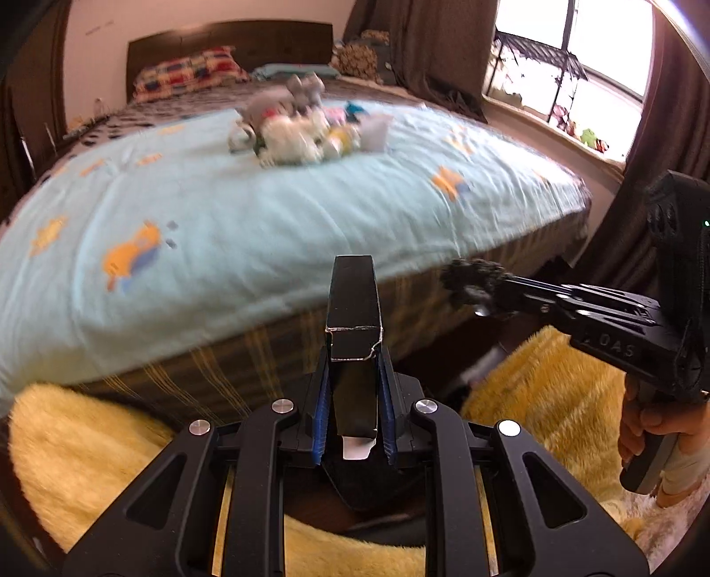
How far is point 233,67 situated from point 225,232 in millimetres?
1573

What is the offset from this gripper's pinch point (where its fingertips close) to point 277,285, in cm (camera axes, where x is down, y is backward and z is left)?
(-3.5, -3.8, 4.9)

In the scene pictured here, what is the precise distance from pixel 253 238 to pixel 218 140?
0.253 m

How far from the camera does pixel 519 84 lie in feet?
4.025

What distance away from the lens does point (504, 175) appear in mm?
316

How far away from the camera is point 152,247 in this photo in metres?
0.146

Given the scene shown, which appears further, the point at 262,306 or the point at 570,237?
the point at 570,237

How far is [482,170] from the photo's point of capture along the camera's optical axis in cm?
30.7

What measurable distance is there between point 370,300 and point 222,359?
0.119 metres

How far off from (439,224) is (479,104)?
132.5 centimetres

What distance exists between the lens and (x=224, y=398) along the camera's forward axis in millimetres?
195

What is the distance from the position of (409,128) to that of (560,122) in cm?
167.1

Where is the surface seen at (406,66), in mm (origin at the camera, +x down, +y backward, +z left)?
(-1257, -1173, -294)

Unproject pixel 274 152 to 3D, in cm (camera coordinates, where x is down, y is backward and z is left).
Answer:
(-12.7, -23.1, 7.7)

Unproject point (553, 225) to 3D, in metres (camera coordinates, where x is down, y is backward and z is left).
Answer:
(-0.103, -0.363, -0.331)

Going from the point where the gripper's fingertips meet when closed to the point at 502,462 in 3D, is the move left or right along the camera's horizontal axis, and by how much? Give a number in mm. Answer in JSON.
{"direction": "right", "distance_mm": 38}

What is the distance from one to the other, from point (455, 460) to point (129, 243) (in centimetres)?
21.9

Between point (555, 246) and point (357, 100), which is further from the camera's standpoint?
point (357, 100)

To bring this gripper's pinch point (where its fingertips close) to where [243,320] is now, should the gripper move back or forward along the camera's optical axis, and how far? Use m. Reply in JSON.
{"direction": "forward", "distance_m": 0.030}

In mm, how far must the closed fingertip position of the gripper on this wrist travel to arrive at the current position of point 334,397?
28

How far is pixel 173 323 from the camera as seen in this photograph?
0.453 feet

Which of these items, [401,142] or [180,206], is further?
[401,142]

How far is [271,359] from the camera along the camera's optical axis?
192 mm

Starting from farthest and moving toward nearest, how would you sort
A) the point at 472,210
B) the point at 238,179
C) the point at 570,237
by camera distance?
the point at 570,237
the point at 472,210
the point at 238,179

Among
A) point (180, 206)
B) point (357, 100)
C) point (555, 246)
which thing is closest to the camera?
point (180, 206)

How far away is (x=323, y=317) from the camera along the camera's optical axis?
0.192 m

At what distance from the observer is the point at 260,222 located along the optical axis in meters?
0.177
